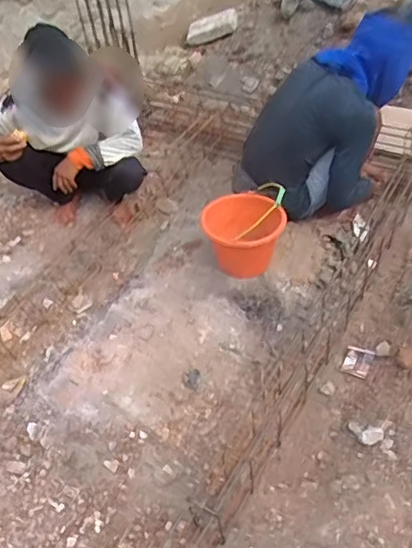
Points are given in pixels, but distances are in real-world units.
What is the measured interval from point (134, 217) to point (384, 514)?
144.8 centimetres

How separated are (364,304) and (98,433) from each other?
3.133 feet

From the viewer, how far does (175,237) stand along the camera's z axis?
2.038m

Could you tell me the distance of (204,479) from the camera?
4.897 feet

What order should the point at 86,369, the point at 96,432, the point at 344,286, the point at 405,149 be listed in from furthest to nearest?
the point at 405,149
the point at 344,286
the point at 86,369
the point at 96,432

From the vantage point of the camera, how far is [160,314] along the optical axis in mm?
1763

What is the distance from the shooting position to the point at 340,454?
58.93 inches

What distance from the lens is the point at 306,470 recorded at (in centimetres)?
148.9

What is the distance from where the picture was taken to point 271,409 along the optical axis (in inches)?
62.88

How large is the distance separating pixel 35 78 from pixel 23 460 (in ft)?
3.918

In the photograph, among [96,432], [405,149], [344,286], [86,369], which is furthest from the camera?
[405,149]

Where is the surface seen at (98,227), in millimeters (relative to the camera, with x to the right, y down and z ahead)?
(-410, -177, 2112)

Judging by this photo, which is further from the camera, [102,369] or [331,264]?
[331,264]

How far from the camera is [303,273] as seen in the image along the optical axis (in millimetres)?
1857

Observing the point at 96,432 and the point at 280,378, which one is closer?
the point at 96,432

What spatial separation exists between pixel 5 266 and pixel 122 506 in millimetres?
1012

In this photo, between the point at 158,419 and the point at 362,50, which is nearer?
the point at 158,419

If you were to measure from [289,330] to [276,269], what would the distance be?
22.9 cm

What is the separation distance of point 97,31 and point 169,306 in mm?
1525

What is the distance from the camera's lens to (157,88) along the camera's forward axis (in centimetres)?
280.6

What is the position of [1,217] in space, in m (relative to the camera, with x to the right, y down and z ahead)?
(-0.811, -0.225, 2.208)

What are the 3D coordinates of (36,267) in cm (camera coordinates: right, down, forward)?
(-61.5, -2.1, 201.2)

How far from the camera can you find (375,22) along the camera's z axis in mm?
1803
